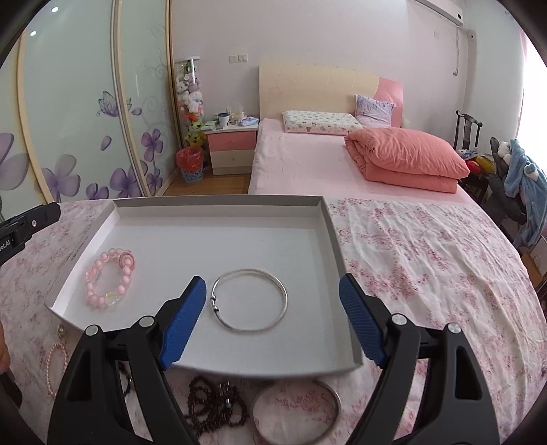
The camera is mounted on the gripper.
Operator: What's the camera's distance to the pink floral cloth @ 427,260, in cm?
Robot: 21.7 cm
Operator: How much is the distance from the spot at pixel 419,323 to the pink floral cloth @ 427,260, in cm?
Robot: 9.9 cm
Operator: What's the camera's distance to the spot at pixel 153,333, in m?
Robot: 0.063 m
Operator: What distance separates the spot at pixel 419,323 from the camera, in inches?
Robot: 6.1 in
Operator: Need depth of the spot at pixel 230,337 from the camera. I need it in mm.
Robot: 158 mm
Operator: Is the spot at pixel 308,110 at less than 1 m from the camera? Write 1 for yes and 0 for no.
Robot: 0
